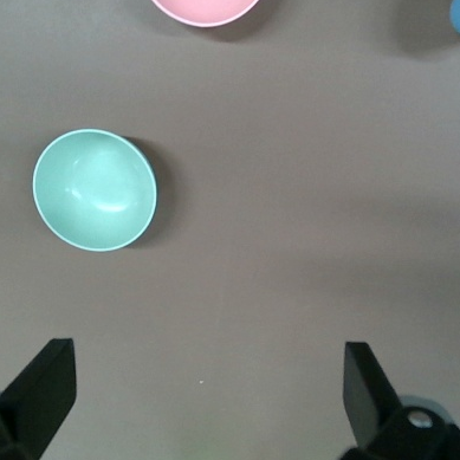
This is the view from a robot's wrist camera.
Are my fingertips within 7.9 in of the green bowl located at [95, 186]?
No
